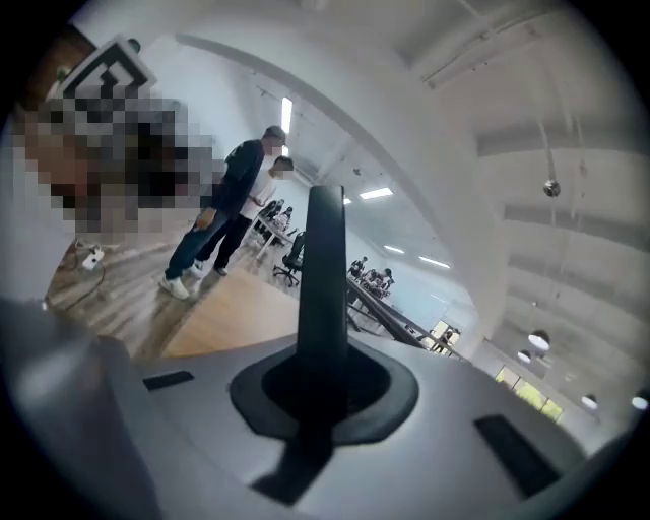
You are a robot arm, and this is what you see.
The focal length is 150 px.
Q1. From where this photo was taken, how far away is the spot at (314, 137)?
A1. Roughly 3764 millimetres.

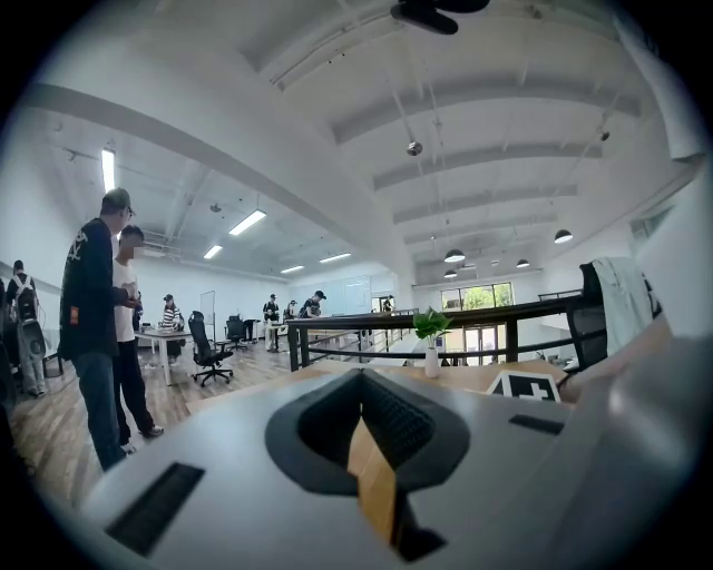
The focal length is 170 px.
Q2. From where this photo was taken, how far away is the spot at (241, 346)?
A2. Roughly 4517 millimetres.

